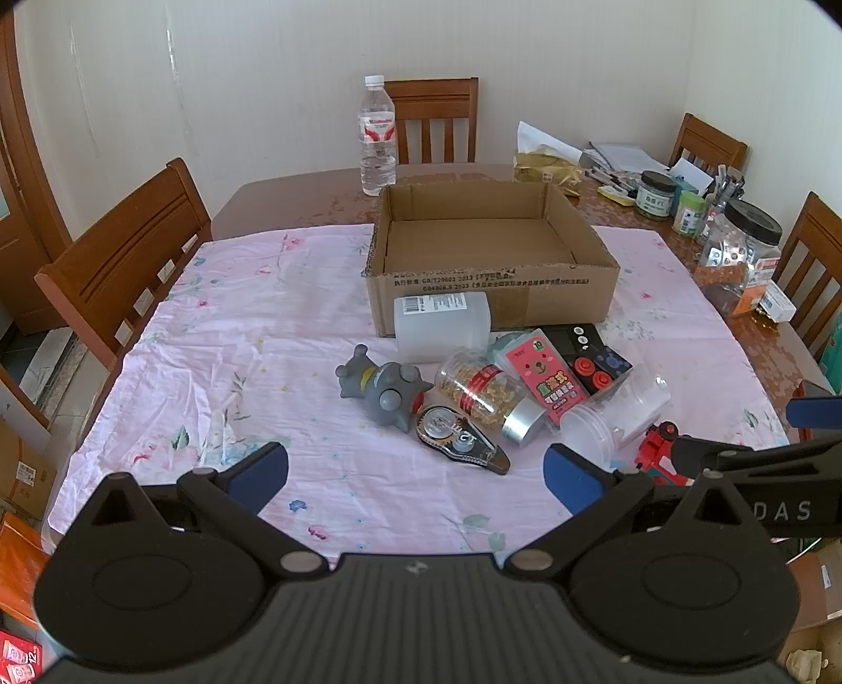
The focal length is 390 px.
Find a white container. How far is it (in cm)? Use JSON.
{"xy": [431, 324], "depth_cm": 33.9}
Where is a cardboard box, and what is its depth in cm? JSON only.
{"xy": [513, 241], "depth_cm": 51.2}
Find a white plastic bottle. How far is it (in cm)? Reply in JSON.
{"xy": [378, 108], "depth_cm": 55.6}
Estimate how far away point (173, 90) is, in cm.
102.9
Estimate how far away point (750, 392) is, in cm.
32.5
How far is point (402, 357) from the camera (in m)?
0.365
